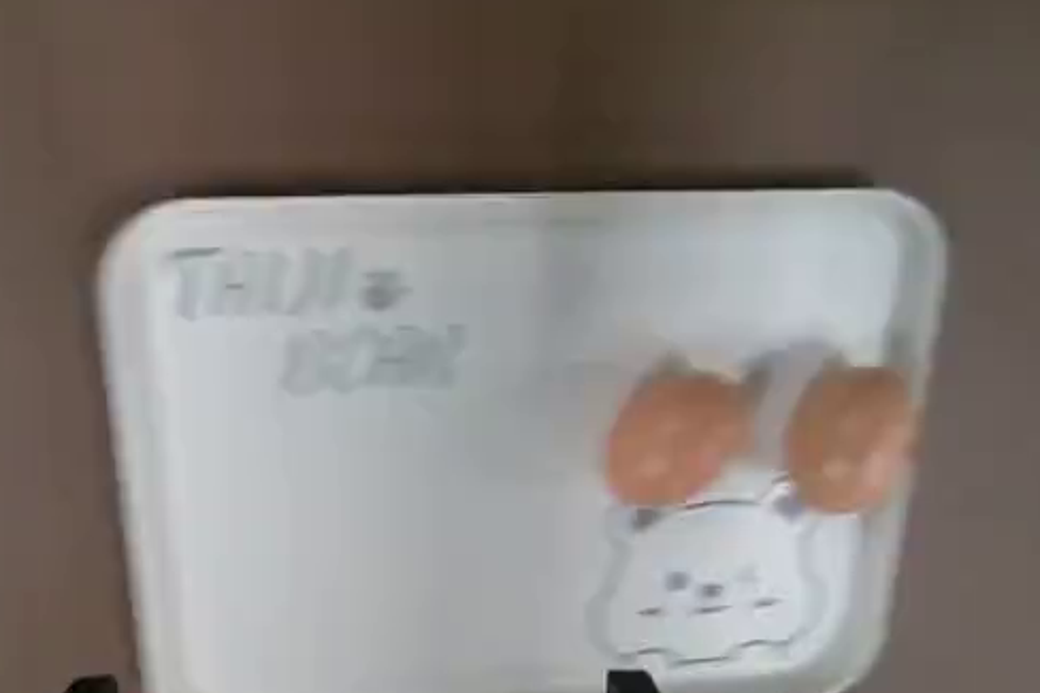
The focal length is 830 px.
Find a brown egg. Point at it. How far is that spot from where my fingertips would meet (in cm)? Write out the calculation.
Where the fingertips would meet: pixel (370, 676), depth ≈ 15.6 cm
Brown egg: pixel (851, 431), depth ≈ 30.9 cm
Forward = object depth − fingertip depth = 30.9 − 15.6 = 15.3 cm
Right of the fingertips ≈ 17.2 cm
Down from the fingertips ≈ -3.8 cm
Straight-line distance = √(forward² + right² + down²) = √(15.3² + 17.2² + (-3.8)²) = 23.3 cm
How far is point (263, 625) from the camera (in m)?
0.330
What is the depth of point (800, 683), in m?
0.368
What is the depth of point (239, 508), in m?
0.316
